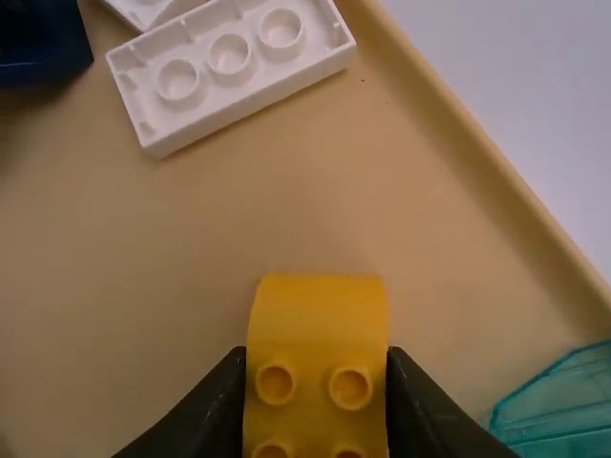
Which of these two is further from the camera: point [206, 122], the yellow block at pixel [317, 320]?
point [206, 122]
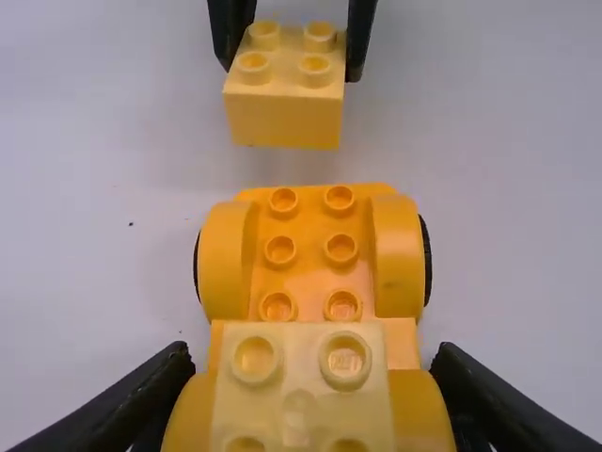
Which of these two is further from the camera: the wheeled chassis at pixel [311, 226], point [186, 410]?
wheeled chassis at pixel [311, 226]
